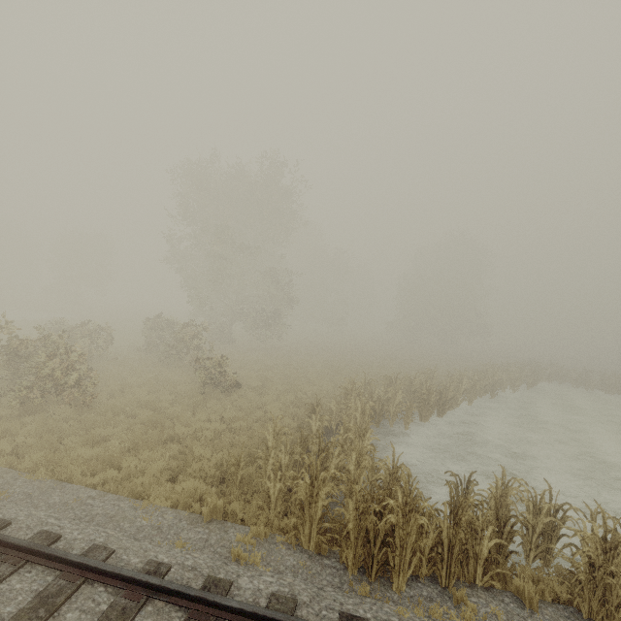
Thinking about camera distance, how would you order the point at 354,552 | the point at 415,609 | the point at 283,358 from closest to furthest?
the point at 415,609 → the point at 354,552 → the point at 283,358

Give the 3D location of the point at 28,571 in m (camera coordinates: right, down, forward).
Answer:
(-4.22, 3.91, 4.64)

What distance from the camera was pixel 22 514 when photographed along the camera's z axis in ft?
18.9

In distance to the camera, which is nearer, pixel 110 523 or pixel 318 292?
pixel 110 523

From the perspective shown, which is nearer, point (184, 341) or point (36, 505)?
point (36, 505)

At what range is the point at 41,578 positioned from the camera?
455cm

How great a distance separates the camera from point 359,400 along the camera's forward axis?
13.2 metres

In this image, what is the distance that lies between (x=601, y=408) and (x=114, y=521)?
102 feet

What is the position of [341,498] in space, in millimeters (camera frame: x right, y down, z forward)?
(837, 5145, 8508)

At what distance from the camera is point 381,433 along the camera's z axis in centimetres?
1337

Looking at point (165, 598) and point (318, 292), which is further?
point (318, 292)

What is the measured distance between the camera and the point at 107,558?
499 cm

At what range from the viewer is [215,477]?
770 centimetres

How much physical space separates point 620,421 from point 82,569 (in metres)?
29.1

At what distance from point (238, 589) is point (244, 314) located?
84.4 ft

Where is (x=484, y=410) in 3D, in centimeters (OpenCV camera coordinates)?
(1050, 605, 1872)

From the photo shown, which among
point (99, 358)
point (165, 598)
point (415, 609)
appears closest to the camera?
point (165, 598)

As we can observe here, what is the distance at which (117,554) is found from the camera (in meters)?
5.11

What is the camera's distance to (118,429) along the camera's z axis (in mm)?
9961

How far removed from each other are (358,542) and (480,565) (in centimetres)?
224

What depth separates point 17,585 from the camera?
4.43 meters

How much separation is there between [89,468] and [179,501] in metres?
2.64
